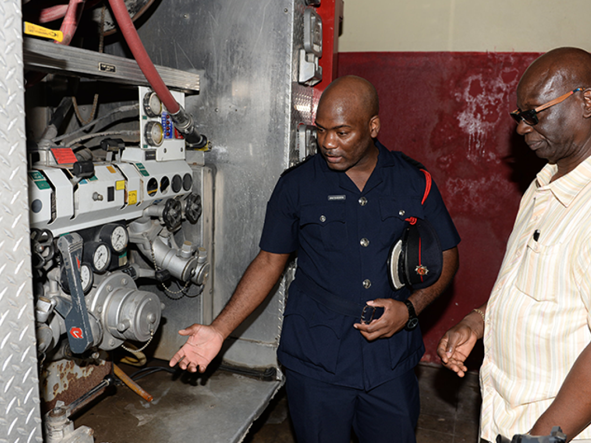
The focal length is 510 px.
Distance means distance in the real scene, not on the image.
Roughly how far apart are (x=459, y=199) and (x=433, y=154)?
375 millimetres

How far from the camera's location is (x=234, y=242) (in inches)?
111

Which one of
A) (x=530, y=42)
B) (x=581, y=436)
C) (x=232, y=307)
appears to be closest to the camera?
(x=581, y=436)

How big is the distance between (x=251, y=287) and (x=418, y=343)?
768 mm

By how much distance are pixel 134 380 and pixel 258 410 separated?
2.67 feet

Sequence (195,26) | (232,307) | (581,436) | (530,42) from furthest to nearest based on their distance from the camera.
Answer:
(530,42) → (195,26) → (232,307) → (581,436)

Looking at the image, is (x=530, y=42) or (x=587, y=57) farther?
(x=530, y=42)

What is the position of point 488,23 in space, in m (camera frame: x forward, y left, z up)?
(3.43, -1.30, 1.33)

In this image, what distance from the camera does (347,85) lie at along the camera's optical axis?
6.74 feet

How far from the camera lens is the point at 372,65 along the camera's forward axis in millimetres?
3701

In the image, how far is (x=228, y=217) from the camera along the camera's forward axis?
112 inches

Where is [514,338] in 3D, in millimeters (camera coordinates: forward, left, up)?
(1537, -660, -351)

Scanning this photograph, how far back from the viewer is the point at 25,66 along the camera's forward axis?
1.92 m

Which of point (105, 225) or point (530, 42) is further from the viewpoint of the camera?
point (530, 42)

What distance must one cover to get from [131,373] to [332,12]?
2486 mm

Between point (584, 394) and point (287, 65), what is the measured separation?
197cm

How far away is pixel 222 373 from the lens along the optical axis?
9.60 feet

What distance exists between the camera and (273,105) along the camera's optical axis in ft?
8.73

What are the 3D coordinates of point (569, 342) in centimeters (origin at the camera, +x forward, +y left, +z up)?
(139, -74, -33)

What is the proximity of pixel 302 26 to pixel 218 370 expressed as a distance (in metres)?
1.99

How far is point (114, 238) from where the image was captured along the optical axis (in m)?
2.18

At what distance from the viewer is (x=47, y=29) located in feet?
4.80

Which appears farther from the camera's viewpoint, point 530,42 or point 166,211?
point 530,42
